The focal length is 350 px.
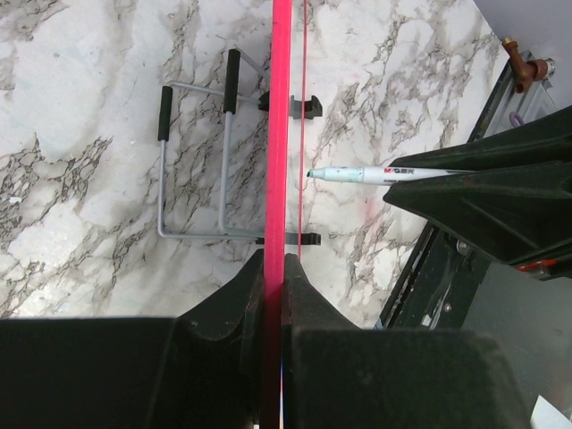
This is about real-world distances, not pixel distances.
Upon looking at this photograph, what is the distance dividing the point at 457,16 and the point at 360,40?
0.22 metres

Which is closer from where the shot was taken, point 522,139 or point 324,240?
point 522,139

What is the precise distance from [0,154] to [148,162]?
114 millimetres

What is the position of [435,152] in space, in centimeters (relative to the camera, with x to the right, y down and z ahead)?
(7.6, -3.4, 18.0)

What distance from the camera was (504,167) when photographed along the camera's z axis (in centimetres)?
17.2

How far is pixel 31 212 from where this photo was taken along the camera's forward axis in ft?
0.95

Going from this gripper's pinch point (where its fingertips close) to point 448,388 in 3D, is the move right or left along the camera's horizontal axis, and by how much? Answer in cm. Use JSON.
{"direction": "right", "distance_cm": 2.1}

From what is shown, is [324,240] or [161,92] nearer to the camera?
[161,92]

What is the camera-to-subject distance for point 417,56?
20.09 inches

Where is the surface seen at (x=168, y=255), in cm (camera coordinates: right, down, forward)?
(-11.7, 3.5, 34.1)

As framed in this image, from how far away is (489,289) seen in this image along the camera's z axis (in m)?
0.57

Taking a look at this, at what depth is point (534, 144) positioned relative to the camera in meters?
0.16

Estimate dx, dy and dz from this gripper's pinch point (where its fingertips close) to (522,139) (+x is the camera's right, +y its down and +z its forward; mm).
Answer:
(116, -56, 13)

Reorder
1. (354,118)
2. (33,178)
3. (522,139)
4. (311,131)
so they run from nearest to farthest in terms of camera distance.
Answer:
(522,139)
(33,178)
(311,131)
(354,118)

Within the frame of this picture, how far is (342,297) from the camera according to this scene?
43.7 cm

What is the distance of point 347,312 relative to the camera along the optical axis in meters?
0.44

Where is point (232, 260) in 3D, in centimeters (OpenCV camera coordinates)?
(-5.9, 4.4, 37.1)

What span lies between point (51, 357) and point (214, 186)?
338mm

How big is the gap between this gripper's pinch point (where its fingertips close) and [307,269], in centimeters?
27.0

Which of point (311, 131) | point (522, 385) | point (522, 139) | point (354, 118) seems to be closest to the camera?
point (522, 139)

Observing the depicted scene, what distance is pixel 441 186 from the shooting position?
6.61 inches

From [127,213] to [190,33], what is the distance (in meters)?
0.19

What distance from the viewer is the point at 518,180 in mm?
153

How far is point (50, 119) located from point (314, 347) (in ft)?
1.15

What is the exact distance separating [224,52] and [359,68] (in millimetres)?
184

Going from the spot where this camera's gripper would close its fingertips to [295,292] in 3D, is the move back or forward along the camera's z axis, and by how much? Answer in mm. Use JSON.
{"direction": "back", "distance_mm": 49}

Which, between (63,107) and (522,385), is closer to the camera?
(63,107)
